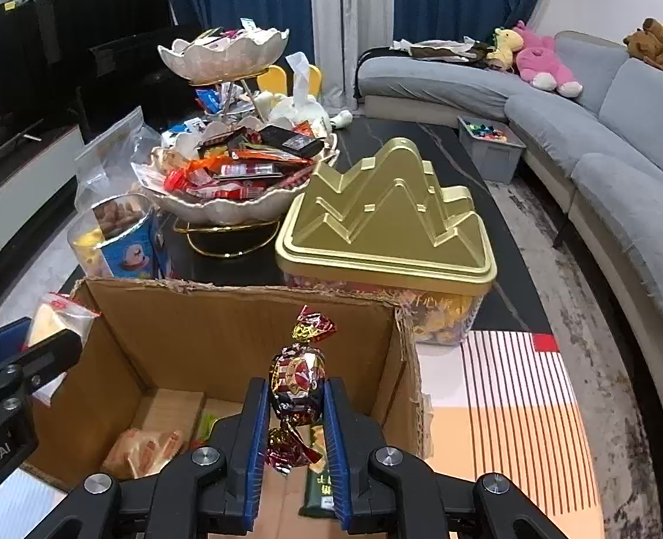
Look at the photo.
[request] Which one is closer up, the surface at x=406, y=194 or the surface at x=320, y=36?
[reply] surface at x=406, y=194
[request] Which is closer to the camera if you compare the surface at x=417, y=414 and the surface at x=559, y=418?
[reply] surface at x=417, y=414
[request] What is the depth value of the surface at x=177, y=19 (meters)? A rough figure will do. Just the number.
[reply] 1.9
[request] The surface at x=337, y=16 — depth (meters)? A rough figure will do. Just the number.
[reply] 1.9
